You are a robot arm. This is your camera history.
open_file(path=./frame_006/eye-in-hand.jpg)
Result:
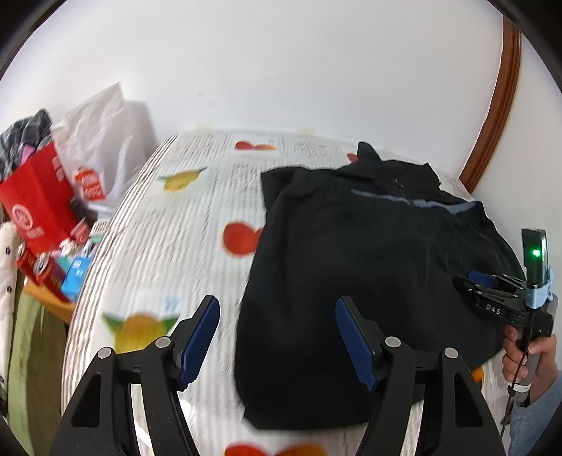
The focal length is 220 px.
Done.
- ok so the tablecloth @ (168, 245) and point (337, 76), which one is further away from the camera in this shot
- point (337, 76)
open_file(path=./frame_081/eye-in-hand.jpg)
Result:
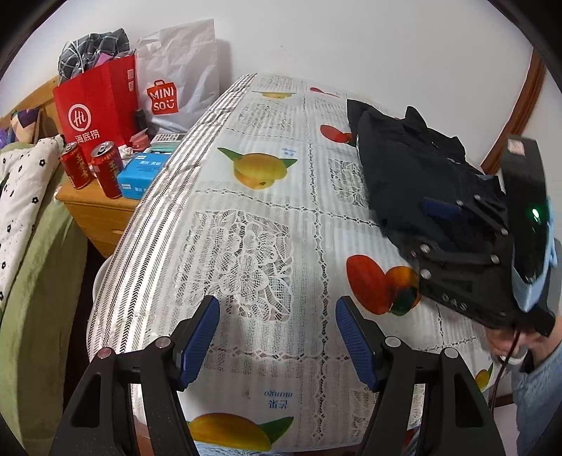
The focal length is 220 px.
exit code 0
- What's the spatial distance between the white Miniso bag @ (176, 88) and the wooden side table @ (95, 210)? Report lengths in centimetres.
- 35.8 cm
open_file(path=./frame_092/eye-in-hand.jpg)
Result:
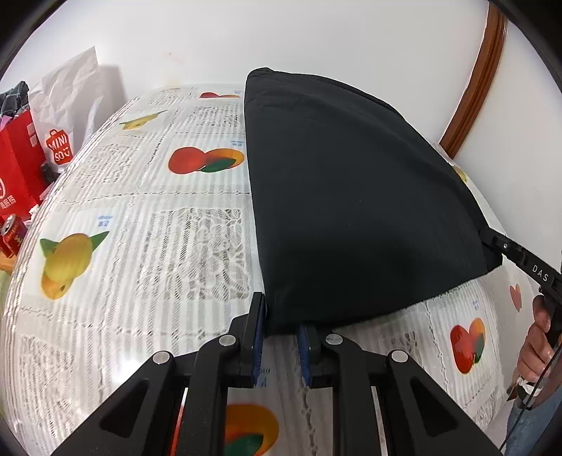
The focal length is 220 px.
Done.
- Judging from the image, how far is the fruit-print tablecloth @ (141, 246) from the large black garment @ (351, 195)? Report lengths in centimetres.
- 15.2 cm
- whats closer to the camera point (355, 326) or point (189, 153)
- point (355, 326)
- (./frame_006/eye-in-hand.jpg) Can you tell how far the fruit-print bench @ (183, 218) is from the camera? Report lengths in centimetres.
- 25.2 cm
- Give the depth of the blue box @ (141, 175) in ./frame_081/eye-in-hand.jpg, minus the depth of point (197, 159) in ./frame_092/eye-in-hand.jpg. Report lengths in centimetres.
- 11.2 cm
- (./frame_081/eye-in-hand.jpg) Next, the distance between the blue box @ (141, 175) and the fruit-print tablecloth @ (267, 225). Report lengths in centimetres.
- 31.3 cm
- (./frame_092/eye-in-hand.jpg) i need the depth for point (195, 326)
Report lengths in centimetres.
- 11.7 cm
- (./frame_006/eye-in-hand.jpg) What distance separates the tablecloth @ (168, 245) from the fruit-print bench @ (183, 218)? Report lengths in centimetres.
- 4.5 cm
